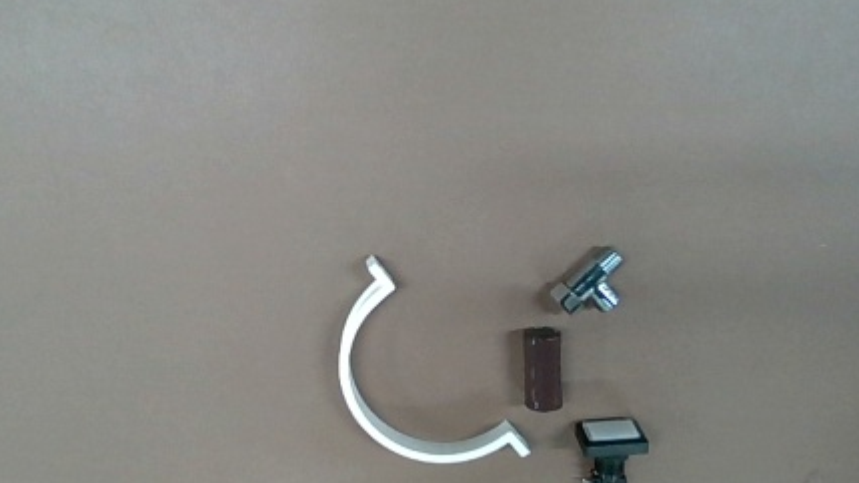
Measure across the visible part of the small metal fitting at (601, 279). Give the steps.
Real span ≈ 5.6 cm
Opposite edges: (569, 312), (621, 260)
Span in pixels = √((621 - 569)² + (312 - 260)²) = 74 px
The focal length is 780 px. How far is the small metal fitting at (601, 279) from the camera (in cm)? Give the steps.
Depth = focal length · real span / span in pixels = 780 · 5.6 / 74 = 59.0 cm
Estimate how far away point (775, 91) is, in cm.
58.1
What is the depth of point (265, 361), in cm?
62.3
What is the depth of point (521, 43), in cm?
57.3
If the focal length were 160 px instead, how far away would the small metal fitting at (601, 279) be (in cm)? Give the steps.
Depth = focal length · real span / span in pixels = 160 · 5.6 / 74 = 12.1 cm
